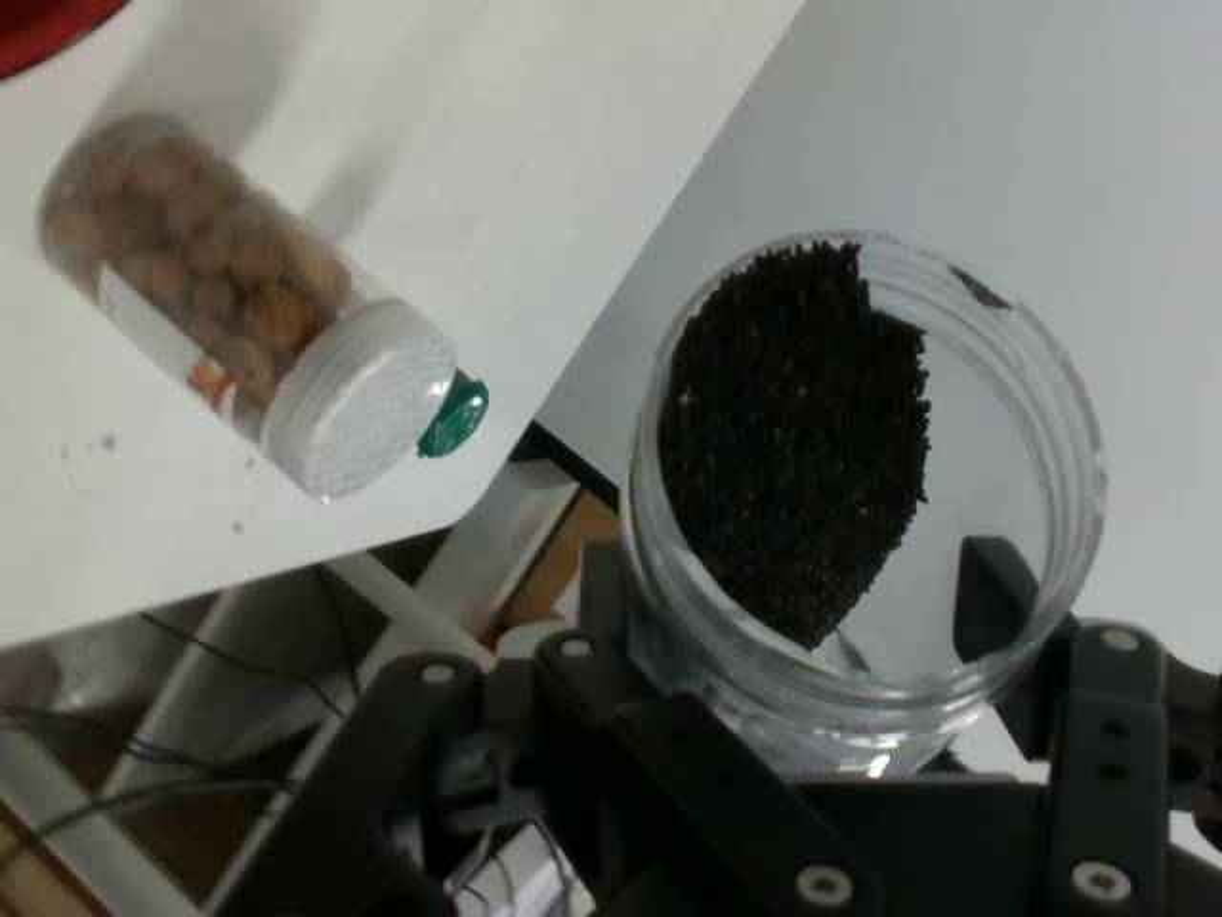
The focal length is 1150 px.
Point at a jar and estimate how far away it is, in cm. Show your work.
Pixel: (249, 306)
Opposite edges: (72, 152), (412, 445)
Span in pixels = √((412 − 72)² + (445 − 152)²) = 449 px
True span ≈ 13.5 cm
Distance = focal length × true span ÷ span in pixels = 1150 × 13.5 ÷ 449 = 34.6 cm
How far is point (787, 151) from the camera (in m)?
0.883
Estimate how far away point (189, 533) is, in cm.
55.2
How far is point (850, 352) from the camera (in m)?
0.190
